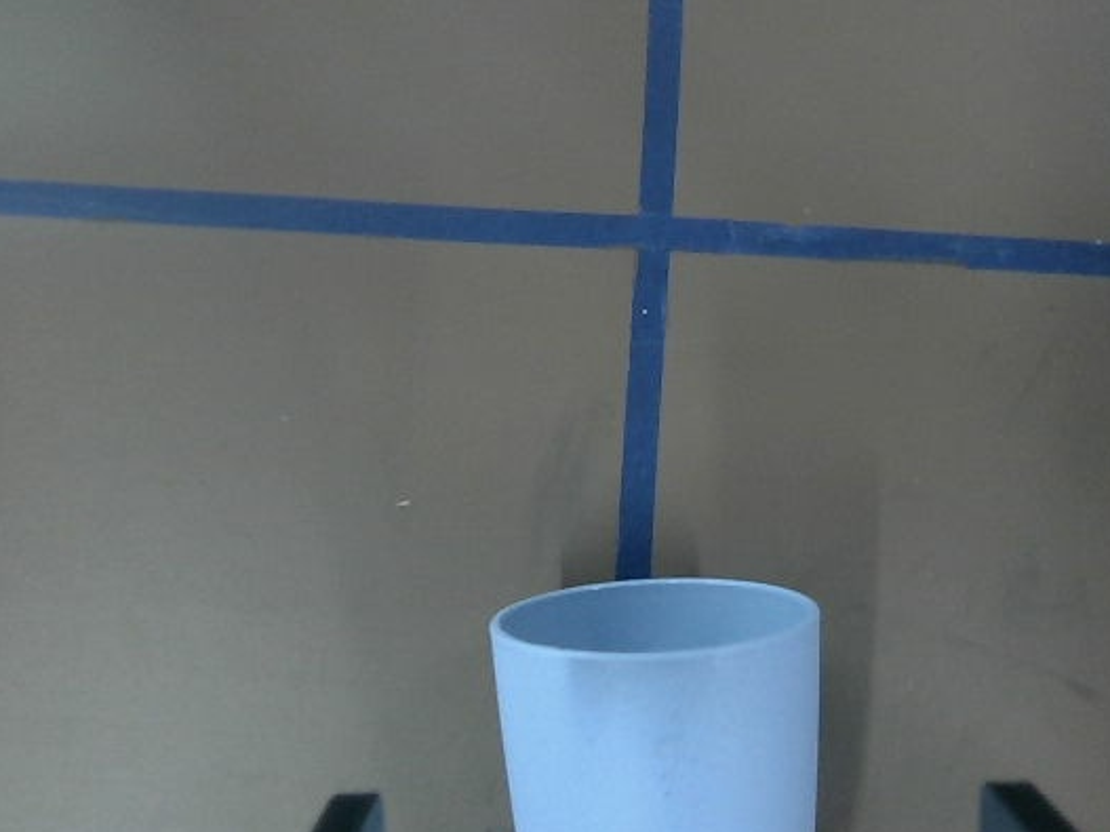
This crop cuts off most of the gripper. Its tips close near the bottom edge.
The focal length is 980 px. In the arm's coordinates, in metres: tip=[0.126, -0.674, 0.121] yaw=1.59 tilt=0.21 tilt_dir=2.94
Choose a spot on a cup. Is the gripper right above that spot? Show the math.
Cup: at (660, 771)
Going straight down, the gripper lands at: (653, 757)
Offset right in the image: about 0.002 m
Offset up in the image: about -0.003 m
Image right, in the arm's axes = (cos(yaw), sin(yaw)) = (cos(1.59), sin(1.59)) = (-0.019, 1.000)
Image up, in the arm's axes = (-sin(yaw), cos(yaw)) = (-1.000, -0.019)
Move = offset right * image right + offset up * image up = 0.002 * (-0.019, 1.000) + (-0.003) * (-1.000, -0.019) = (0.003, 0.002) m
Target = tip + move = (0.126, -0.674) + (0.003, 0.002) = (0.129, -0.672) m
Distance to move = sqrt(0.003^2 + 0.002^2) = 0.004 m
Lined up (within 0.02 m)? 0.004 < 0.02, so yes
